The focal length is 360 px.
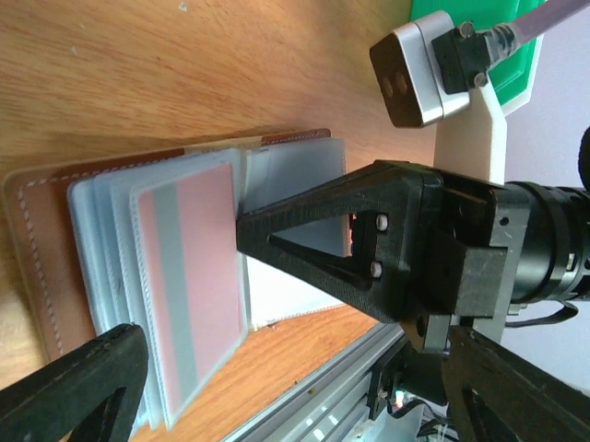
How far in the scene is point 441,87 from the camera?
0.140 metres

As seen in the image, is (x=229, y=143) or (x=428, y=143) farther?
(x=428, y=143)

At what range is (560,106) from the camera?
60.8 centimetres

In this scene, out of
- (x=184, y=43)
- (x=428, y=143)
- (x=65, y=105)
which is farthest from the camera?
(x=428, y=143)

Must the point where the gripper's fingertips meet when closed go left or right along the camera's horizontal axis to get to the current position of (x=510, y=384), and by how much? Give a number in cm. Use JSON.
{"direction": "right", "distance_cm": 3.9}

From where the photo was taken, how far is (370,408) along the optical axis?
0.400 metres

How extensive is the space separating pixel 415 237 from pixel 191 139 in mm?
97

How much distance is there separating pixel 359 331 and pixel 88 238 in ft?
0.937

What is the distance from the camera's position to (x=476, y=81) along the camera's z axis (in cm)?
13.7

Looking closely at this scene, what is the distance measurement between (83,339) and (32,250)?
35mm

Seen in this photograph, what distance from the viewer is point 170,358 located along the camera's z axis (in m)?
0.133

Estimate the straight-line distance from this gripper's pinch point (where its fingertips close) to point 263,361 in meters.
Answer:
0.131

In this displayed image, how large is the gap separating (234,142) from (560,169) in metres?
0.664

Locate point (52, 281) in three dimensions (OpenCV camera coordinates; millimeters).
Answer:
(-73, 19, 108)

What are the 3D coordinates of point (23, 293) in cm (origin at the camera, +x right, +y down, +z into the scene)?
(-7.7, 2.2, 10.3)

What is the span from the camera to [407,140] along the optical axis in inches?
13.96

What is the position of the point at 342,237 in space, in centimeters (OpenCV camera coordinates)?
(2.6, 1.0, 18.3)

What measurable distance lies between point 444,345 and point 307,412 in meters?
0.188

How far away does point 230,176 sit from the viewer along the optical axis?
14.8cm

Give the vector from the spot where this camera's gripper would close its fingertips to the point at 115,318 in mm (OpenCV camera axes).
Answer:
(-58, -1, 22)

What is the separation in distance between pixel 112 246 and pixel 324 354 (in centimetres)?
21.9

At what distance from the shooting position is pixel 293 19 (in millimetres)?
178

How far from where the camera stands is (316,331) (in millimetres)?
266

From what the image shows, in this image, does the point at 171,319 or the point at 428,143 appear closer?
the point at 171,319

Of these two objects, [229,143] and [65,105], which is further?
[229,143]

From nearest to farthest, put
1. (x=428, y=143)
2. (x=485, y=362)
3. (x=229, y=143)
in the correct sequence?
(x=485, y=362)
(x=229, y=143)
(x=428, y=143)

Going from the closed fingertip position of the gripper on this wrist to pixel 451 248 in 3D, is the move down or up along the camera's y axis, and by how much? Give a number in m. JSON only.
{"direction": "up", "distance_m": 0.023}
